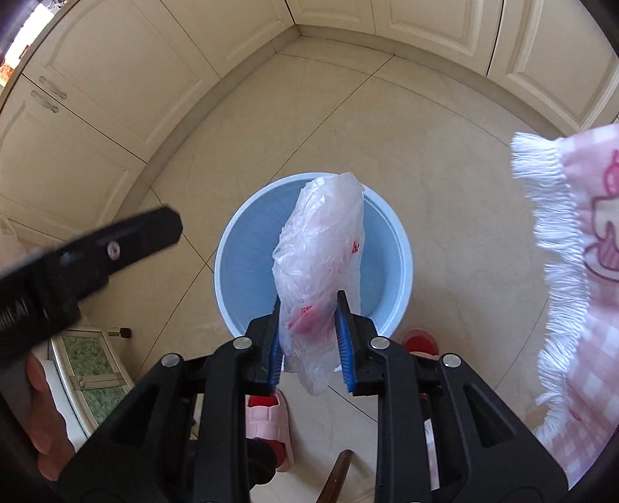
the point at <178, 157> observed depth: 77.7 cm.
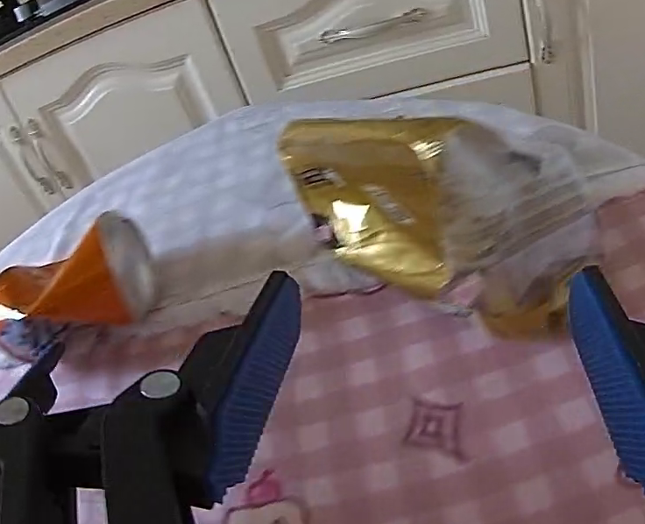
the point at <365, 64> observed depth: 69.8 cm.
